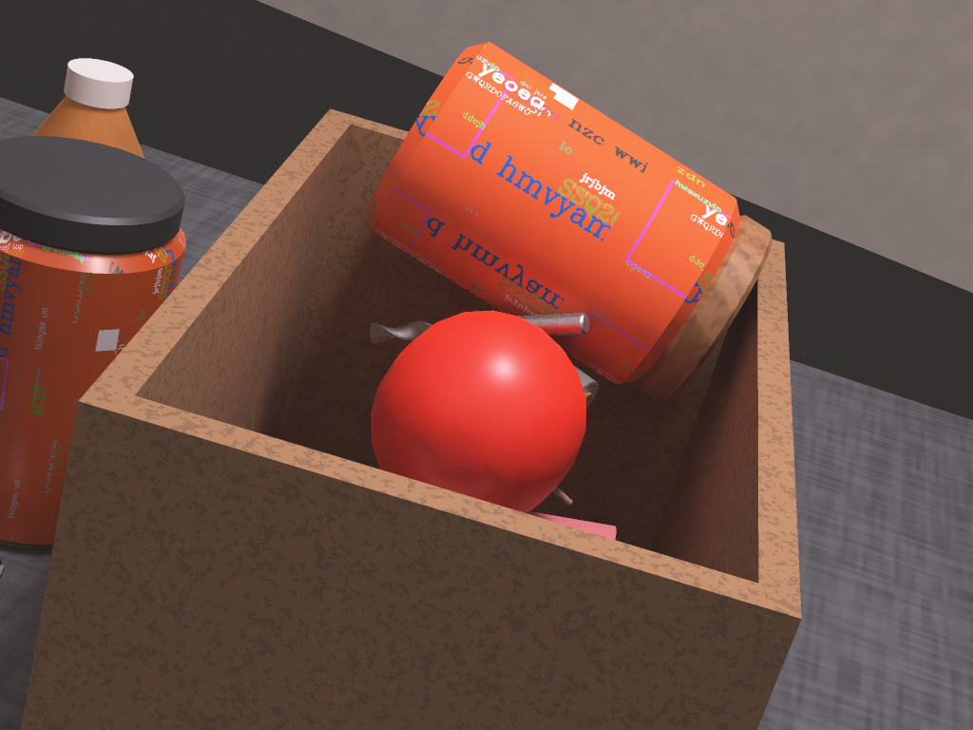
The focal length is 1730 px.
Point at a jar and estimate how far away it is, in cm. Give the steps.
Position in the image: (569, 221)
Edge pixels: (413, 125), (730, 324)
Size in pixels = sqrt((730 - 413)**2 + (324 - 125)**2) = 374 px
True size ~ 13.8 cm
Distance from the camera = focal length * true size / size in pixels = 1730 * 13.8 / 374 = 63.8 cm
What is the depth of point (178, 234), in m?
0.676
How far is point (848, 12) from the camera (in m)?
3.276
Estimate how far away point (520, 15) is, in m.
3.585
